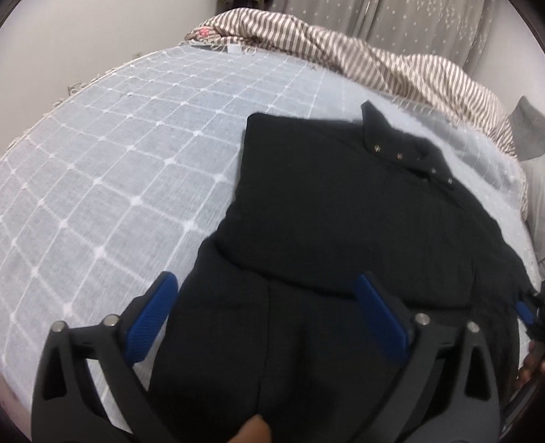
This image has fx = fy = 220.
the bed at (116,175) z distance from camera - 221 millimeters
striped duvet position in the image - (362,59)
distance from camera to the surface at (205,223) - 217 millimeters
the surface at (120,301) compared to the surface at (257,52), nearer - the surface at (120,301)
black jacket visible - Y
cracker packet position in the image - no cracker packet in view
